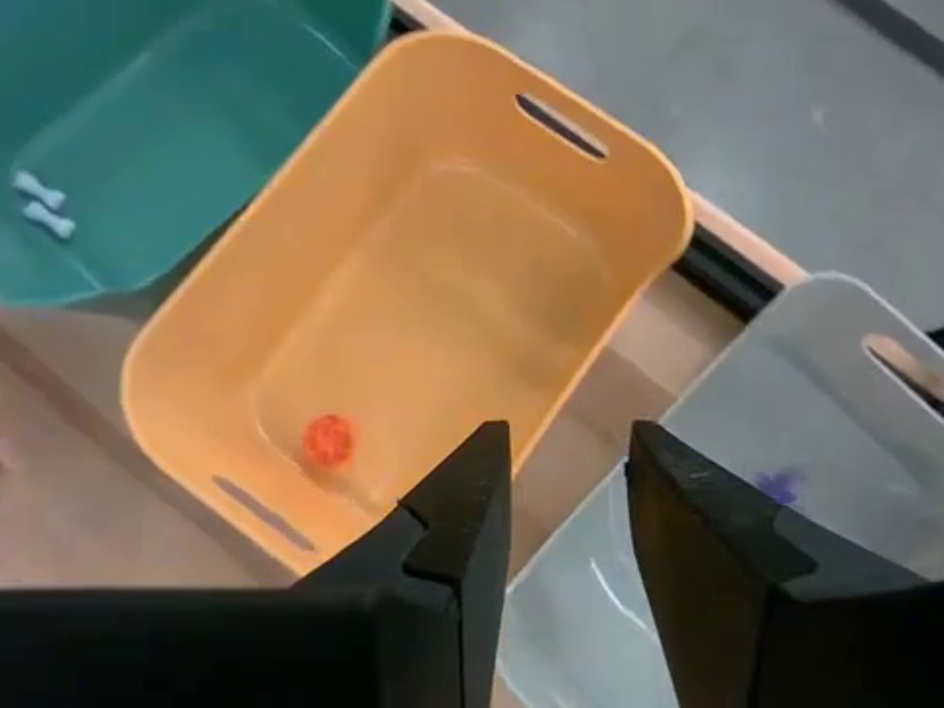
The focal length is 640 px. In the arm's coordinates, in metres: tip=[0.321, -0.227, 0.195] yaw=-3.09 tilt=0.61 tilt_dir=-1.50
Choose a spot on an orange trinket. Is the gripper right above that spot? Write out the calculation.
Orange trinket: pixel (331, 437)
Going straight down, the gripper lands at: (548, 494)
Gap right in the picture ≈ -0.099 m
Gap up in the picture ≈ 0.024 m
Picture right, in the arm's axes = (cos(yaw), sin(yaw)) = (cos(-3.09), sin(-3.09)) = (-0.999, -0.052)
Picture up, in the arm's axes = (-sin(yaw), cos(yaw)) = (0.052, -0.999)
Move = gap right × picture right + gap up × picture up = -0.099 × (-0.999, -0.052) + 0.024 × (0.052, -0.999) = (0.100, -0.019) m
New position = tip + move = (0.321, -0.227) + (0.100, -0.019) = (0.421, -0.246) m
Length of the move = √(0.100² + (-0.019)²) = 0.102 m
Lined up (within 0.02 m)? 0.102 ≥ 0.02, so no
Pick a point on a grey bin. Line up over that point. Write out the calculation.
Grey bin: pixel (862, 472)
Going straight down, the gripper lands at: (548, 494)
Gap right in the picture ≈ 0.151 m
Gap up in the picture ≈ 0.010 m
Picture right, in the arm's axes = (cos(yaw), sin(yaw)) = (cos(-3.09), sin(-3.09)) = (-0.999, -0.052)
Picture up, in the arm's axes = (-sin(yaw), cos(yaw)) = (0.052, -0.999)
Move = gap right × picture right + gap up × picture up = 0.151 × (-0.999, -0.052) + 0.010 × (0.052, -0.999) = (-0.150, -0.018) m
New position = tip + move = (0.321, -0.227) + (-0.150, -0.018) = (0.171, -0.245) m
Length of the move = √((-0.150)² + (-0.018)²) = 0.151 m
Lined up before moving (within 0.02 m)? 0.151 ≥ 0.02, so no
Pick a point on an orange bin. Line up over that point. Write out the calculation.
Orange bin: pixel (406, 295)
Going straight down, the gripper lands at: (548, 494)
Gap right in the picture ≈ -0.069 m
Gap up in the picture ≈ 0.094 m
Picture right, in the arm's axes = (cos(yaw), sin(yaw)) = (cos(-3.09), sin(-3.09)) = (-0.999, -0.052)
Picture up, in the arm's axes = (-sin(yaw), cos(yaw)) = (0.052, -0.999)
Move = gap right × picture right + gap up × picture up = -0.069 × (-0.999, -0.052) + 0.094 × (0.052, -0.999) = (0.074, -0.090) m
New position = tip + move = (0.321, -0.227) + (0.074, -0.090) = (0.395, -0.317) m
Length of the move = √(0.074² + (-0.090)²) = 0.117 m
Lined up before moving (within 0.02 m)? 0.117 ≥ 0.02, so no
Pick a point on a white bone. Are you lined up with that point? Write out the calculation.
White bone: pixel (40, 191)
Going straight down, the gripper lands at: (548, 494)
Gap right in the picture ≈ -0.250 m
Gap up in the picture ≈ 0.143 m
Picture right, in the arm's axes = (cos(yaw), sin(yaw)) = (cos(-3.09), sin(-3.09)) = (-0.999, -0.052)
Picture up, in the arm's axes = (-sin(yaw), cos(yaw)) = (0.052, -0.999)
Move = gap right × picture right + gap up × picture up = -0.250 × (-0.999, -0.052) + 0.143 × (0.052, -0.999) = (0.257, -0.130) m
New position = tip + move = (0.321, -0.227) + (0.257, -0.130) = (0.578, -0.357) m
Length of the move = √(0.257² + (-0.130)²) = 0.288 m
Lined up (within 0.02 m)? 0.288 ≥ 0.02, so no
